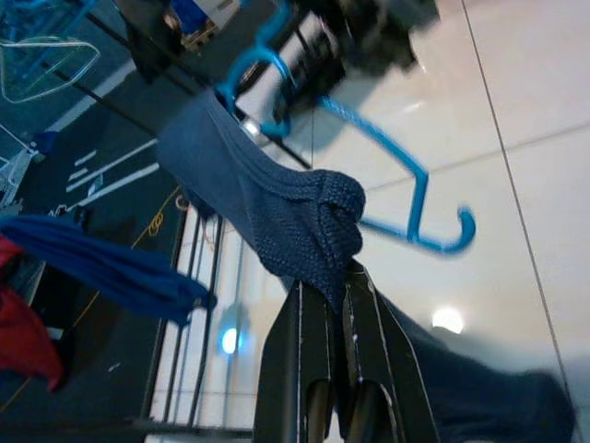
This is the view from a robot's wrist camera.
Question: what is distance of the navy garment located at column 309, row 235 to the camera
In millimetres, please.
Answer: 93

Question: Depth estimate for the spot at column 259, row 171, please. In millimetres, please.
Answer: 130

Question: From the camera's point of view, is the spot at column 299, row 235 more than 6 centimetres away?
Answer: Yes

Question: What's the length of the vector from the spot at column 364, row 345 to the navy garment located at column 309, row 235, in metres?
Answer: 0.032

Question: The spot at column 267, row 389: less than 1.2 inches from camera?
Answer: No

